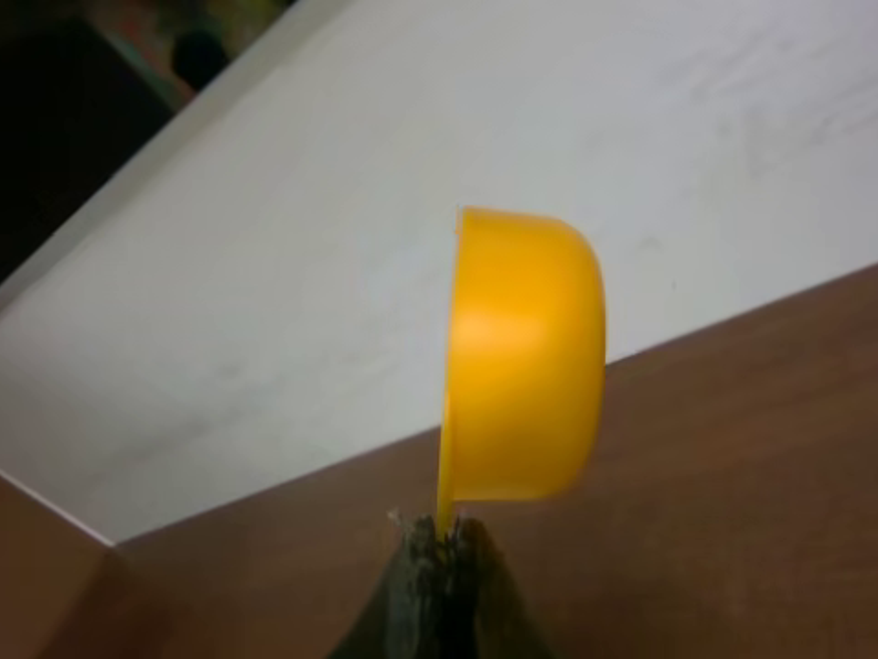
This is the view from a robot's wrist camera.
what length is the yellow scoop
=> 0.051 metres.
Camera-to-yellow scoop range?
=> 0.093 metres.
